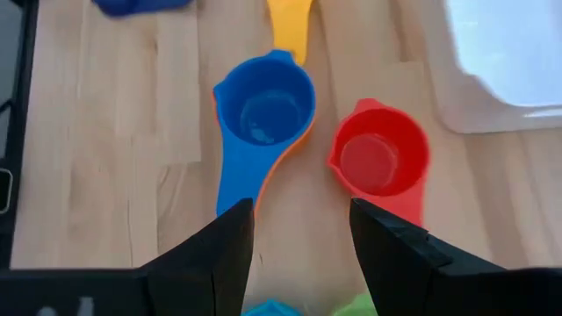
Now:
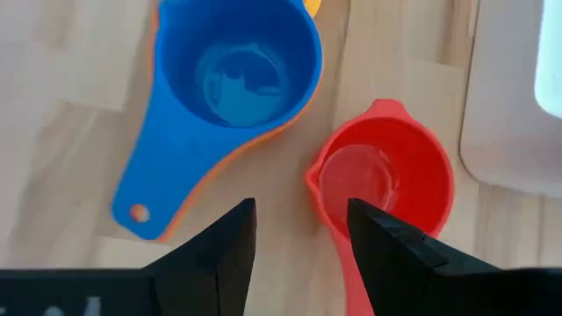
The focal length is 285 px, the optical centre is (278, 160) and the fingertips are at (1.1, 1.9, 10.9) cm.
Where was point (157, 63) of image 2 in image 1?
[222, 122]
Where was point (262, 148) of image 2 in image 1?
[296, 151]
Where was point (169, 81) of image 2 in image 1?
[232, 129]
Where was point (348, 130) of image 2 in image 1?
[345, 126]
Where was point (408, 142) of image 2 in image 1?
[389, 122]
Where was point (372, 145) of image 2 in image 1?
[367, 131]
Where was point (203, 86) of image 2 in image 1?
[248, 126]
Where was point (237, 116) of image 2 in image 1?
[274, 137]
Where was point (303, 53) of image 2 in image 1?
[302, 88]
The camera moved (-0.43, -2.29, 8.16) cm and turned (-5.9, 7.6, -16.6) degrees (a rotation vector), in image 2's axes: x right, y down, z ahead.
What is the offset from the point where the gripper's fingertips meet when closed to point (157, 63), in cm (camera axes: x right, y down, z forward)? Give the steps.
Match in image 1: (222, 122)
Lens distortion: small
With the camera's turn undone = (222, 122) rotated by (5.9, -7.6, 16.6) degrees = (199, 69)
Parallax in x = 199 - 157 = 42 px
Pixels from centre = 199 - 278 = -79 px
Depth = (focal length * move right - pixels from centre * move ahead) / parallax = (285 * (-0.43) - (-79) * 8.16) / 42 = (-122.55 - (-644.64)) / 42 = 522.09 / 42 = 12.4 cm
Right of the camera = (x - centre x) * depth / focal length = (157 - 278) * 12.4 / 285 = -5.3 cm
Down from the camera = (y - centre y) * depth / focal length = (63 - 160) * 12.4 / 285 = -4.2 cm
Offset = (right, down, depth) - fingertips = (-5.3, -4.2, 12.4) - (1.1, 1.9, 10.9) = (-6.4, -6.1, 1.5) cm
Is that point where the fingertips would close? no
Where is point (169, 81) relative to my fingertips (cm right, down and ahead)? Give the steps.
Match in image 1: (232, 129)
Lens distortion: small
With the camera's turn undone = (232, 129) rotated by (5.9, -7.6, 16.6) degrees = (207, 80)
Parallax in x = 207 - 169 = 38 px
Pixels from centre = 207 - 278 = -71 px
Depth = (focal length * move right - pixels from centre * move ahead) / parallax = (285 * (-0.43) - (-71) * 8.16) / 38 = (-122.55 - (-579.36)) / 38 = 456.81 / 38 = 12.0 cm
Right of the camera = (x - centre x) * depth / focal length = (169 - 278) * 12.0 / 285 = -4.6 cm
Down from the camera = (y - centre y) * depth / focal length = (81 - 160) * 12.0 / 285 = -3.3 cm
Offset = (right, down, depth) - fingertips = (-4.6, -3.3, 12.0) - (1.1, 1.9, 10.9) = (-5.7, -5.2, 1.1) cm
Is that point where the fingertips would close? no
